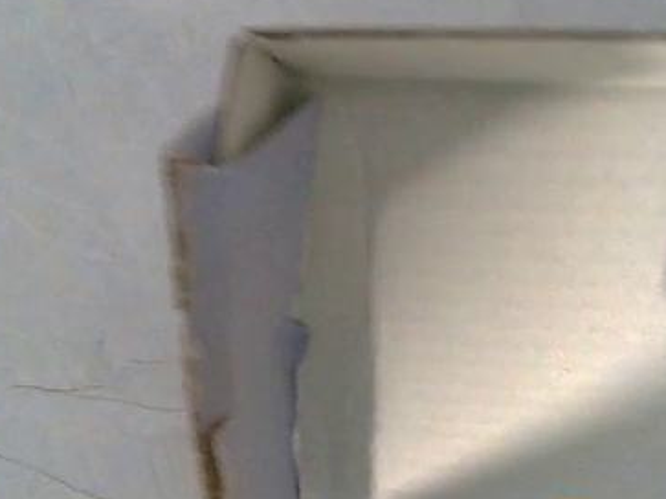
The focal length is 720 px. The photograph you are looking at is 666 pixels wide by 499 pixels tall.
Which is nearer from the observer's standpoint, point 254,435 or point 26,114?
point 254,435

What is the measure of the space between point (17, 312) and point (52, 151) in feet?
0.130

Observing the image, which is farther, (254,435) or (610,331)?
(610,331)

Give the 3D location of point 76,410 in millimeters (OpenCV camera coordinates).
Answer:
(-60, 37, 165)

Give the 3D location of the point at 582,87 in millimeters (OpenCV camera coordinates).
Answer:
(61, -40, 179)

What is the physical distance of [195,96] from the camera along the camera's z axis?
0.176m

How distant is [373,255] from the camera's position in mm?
172

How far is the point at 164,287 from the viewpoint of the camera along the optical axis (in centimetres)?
16.9

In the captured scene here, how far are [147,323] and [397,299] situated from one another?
0.193 ft

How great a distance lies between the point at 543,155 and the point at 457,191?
0.023 m

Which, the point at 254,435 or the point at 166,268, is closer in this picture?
the point at 254,435

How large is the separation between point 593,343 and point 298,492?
7.8 centimetres

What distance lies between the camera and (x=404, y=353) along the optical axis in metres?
0.169

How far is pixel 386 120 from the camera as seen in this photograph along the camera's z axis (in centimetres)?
17.6

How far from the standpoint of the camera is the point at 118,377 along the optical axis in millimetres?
166

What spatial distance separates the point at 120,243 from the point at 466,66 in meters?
0.094

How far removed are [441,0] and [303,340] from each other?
9.0cm

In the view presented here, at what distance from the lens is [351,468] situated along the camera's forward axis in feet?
0.542

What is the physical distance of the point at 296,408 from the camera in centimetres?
16.6

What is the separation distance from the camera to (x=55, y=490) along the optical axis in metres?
0.162

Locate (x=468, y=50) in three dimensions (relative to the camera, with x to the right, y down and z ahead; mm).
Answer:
(33, -49, 179)
